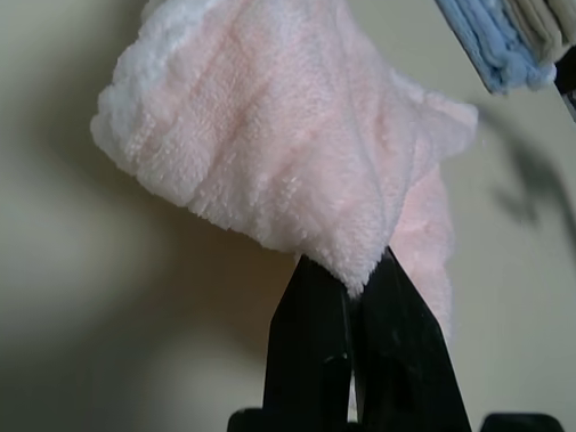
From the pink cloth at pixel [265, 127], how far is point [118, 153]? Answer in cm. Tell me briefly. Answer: Point [118, 153] lies at a distance from the pink cloth at pixel [265, 127] of about 3.3 centimetres.
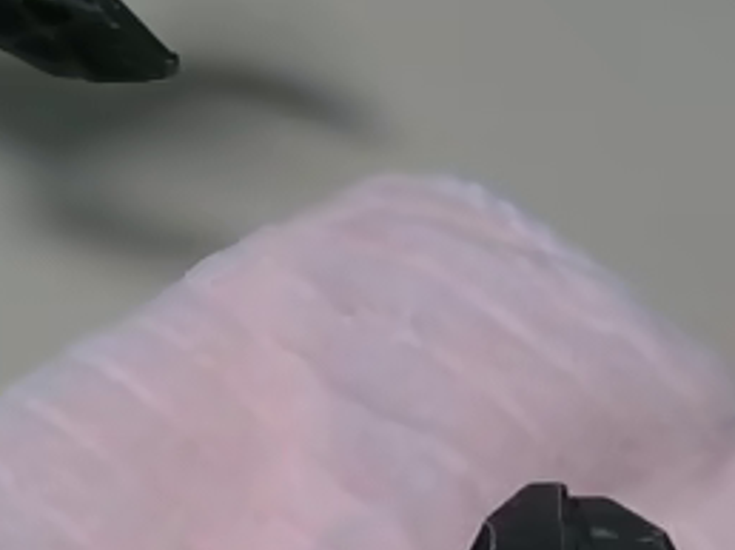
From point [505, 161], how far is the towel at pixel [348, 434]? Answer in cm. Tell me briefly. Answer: The towel at pixel [348, 434] lies at a distance from point [505, 161] of about 16.2 centimetres.
